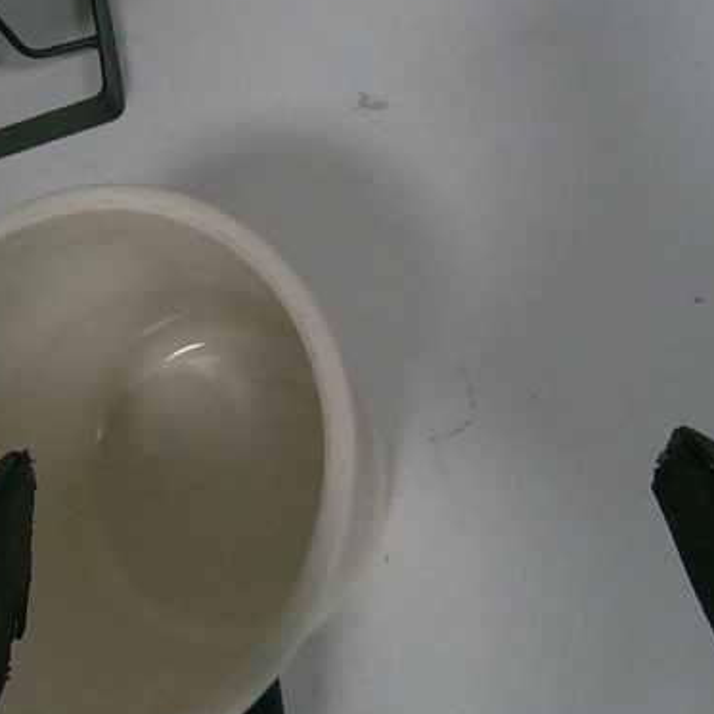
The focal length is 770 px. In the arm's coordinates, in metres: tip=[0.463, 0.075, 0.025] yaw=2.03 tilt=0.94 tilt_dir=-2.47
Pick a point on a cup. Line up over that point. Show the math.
Cup: at (111, 332)
Going straight down, the gripper lands at: (337, 476)
Gap right in the picture: about -0.072 m
Gap up in the picture: about 0.050 m
Picture right, in the arm's axes = (cos(yaw), sin(yaw)) = (cos(2.03), sin(2.03)) = (-0.443, 0.896)
Picture up, in the arm's axes = (-sin(yaw), cos(yaw)) = (-0.896, -0.443)
Move = gap right * picture right + gap up * picture up = -0.072 * (-0.443, 0.896) + 0.050 * (-0.896, -0.443) = (-0.013, -0.087) m
Target = tip + move = (0.463, 0.075) + (-0.013, -0.087) = (0.450, -0.012) m
Distance to move = sqrt((-0.013)^2 + (-0.087)^2) = 0.088 m
Lined up to begin with (within 0.02 m)? 0.088 >= 0.02, so no
